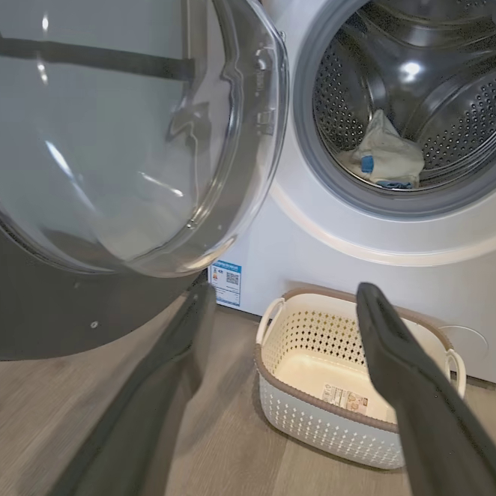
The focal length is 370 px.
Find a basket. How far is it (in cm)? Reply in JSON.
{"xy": [323, 404], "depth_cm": 46.8}
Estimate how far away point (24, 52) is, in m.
0.229
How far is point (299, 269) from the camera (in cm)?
67.9
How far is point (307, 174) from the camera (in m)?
0.587
